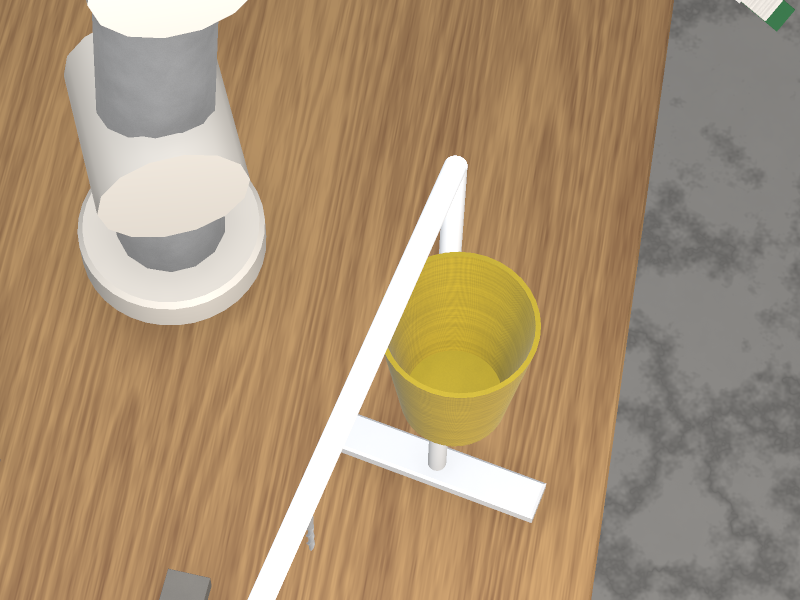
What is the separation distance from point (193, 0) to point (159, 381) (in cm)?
41.7

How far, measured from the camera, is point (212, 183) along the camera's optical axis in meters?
1.66

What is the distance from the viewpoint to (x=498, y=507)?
1.74 metres

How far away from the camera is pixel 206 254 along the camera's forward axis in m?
1.79

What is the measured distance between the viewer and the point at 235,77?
6.274ft

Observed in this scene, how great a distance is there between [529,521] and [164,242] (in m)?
0.34

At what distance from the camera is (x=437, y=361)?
1438mm

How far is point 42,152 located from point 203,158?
0.29 m

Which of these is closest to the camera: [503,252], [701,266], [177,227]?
[177,227]

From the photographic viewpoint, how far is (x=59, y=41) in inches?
75.82

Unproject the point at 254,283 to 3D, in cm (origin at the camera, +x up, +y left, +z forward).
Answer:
(1.3, 11.1, 182.9)

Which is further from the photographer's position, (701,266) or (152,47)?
(701,266)

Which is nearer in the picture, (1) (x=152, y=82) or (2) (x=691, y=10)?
(1) (x=152, y=82)

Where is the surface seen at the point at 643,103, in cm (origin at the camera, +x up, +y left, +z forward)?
(15.7, -19.4, 190.5)

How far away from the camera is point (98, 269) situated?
1.79 m

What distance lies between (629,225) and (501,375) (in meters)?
0.46

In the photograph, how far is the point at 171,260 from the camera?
69.96 inches
